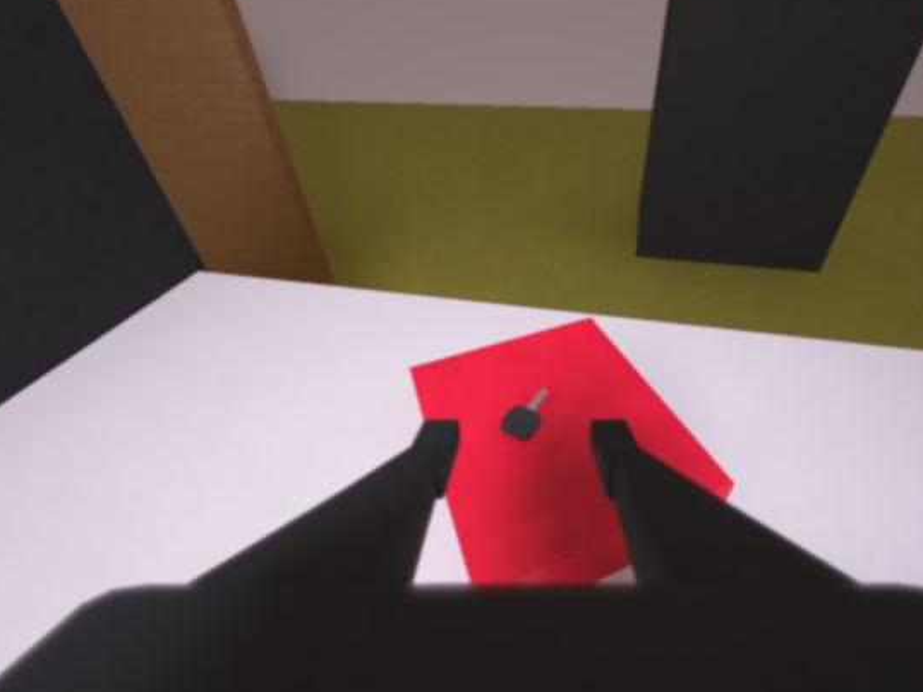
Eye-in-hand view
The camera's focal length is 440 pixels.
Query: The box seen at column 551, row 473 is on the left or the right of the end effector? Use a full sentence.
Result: In the photo, the box seen at column 551, row 473 is found to the right of the gripper.
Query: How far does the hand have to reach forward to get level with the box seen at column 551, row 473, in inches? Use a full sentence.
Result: Along where the gripper points, the separation between its tips and the box seen at column 551, row 473 is 5.4 in.
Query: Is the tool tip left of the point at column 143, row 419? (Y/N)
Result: N
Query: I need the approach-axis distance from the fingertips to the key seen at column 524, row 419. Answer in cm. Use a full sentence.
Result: The key seen at column 524, row 419 lies ahead of the gripper tips, along the gripper axis, by 17.1 cm.
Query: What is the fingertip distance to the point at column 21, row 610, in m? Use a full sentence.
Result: The point at column 21, row 610 lies roughly 0.373 m from the fingertips.
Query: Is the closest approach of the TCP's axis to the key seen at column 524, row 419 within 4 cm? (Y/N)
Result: N
